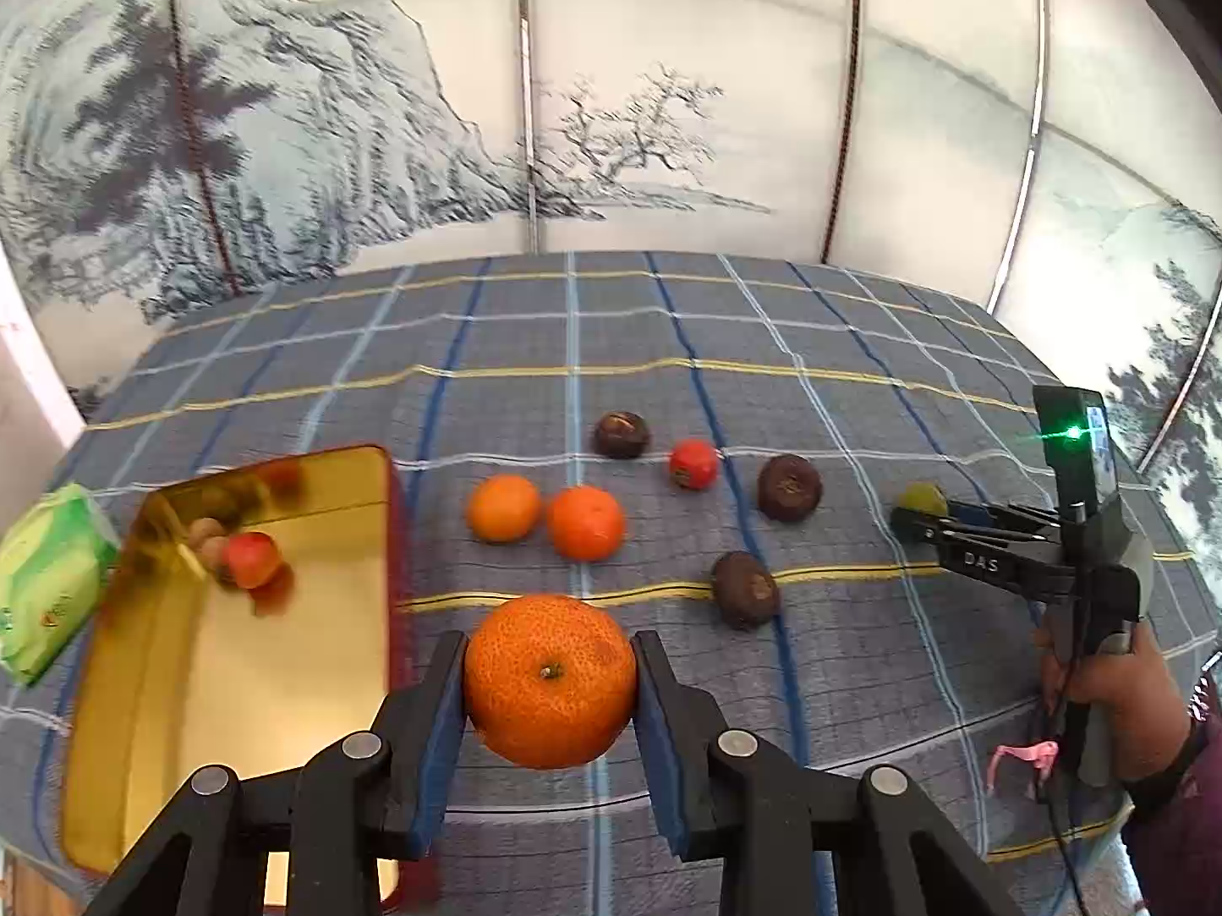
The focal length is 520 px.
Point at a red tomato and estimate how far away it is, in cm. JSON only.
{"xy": [694, 463], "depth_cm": 30.3}
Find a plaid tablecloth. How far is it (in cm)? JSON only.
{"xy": [639, 362], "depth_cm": 42.1}
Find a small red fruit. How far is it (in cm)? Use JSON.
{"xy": [252, 559], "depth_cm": 25.7}
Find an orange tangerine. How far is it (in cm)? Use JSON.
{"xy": [550, 681], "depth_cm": 9.7}
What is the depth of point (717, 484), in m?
0.32
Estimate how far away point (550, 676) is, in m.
0.10
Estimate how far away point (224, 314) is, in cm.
57.4
